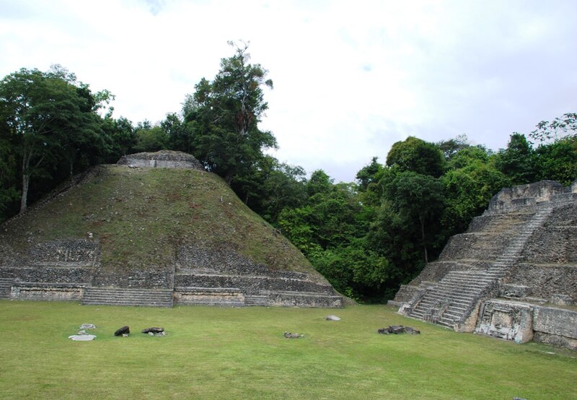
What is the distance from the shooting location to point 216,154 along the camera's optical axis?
30.6m

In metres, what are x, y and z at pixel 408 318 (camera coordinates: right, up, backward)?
(4.79, -4.70, -16.92)

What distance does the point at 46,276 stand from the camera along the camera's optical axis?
18.4 meters

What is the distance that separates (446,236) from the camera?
22.8m

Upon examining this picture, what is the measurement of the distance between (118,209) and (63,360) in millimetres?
17568

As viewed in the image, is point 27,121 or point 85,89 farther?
point 85,89

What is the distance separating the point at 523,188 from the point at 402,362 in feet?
49.4

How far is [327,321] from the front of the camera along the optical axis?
50.5ft

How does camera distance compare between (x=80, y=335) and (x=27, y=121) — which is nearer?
(x=80, y=335)

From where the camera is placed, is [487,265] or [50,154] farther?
[50,154]

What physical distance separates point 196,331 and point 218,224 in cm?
1281

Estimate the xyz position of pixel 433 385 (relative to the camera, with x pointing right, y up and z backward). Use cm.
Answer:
(257, -330, -754)

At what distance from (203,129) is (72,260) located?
17.0 metres

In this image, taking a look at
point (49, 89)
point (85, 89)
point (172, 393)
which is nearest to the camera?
point (172, 393)

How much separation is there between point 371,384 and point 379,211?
66.4ft

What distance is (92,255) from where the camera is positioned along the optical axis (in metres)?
20.6

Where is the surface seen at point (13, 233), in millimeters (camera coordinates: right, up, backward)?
(-13712, -1671, -21141)

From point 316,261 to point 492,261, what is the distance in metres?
10.7

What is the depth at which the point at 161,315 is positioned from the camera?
1521 cm

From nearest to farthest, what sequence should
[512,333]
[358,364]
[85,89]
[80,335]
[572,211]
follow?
[358,364] → [80,335] → [512,333] → [572,211] → [85,89]

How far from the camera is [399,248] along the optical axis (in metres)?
24.1

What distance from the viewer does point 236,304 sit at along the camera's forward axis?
19312 mm

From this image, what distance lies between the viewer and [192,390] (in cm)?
658
